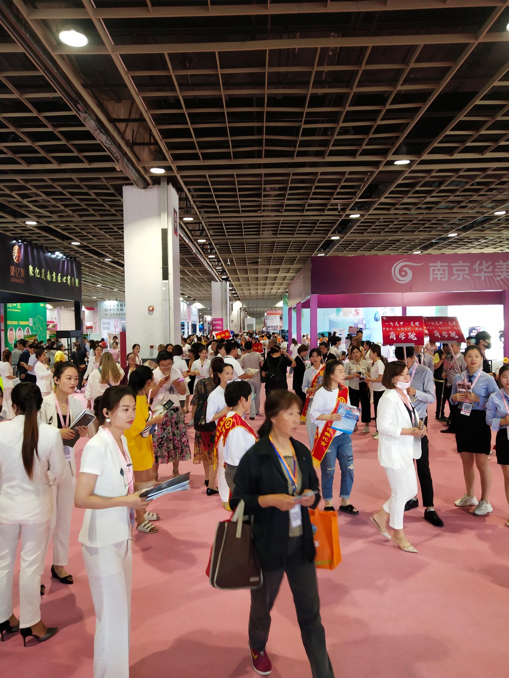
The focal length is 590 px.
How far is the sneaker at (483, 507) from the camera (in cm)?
609.3
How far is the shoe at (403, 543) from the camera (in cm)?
511.4
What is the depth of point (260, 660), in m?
3.310
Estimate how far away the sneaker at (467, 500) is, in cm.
634.4
